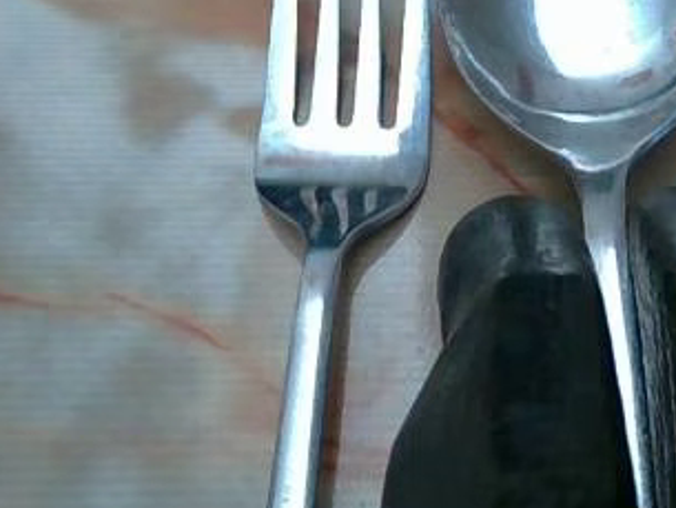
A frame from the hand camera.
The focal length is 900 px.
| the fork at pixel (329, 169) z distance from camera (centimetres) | 12.3 |
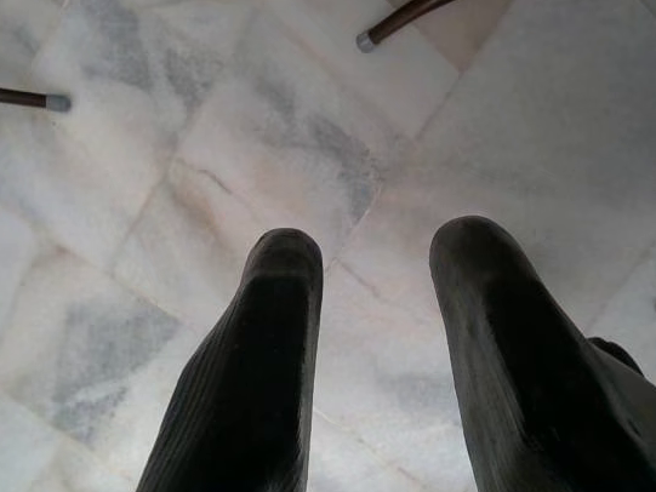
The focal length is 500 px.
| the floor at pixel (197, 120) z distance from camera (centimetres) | 70.7 |
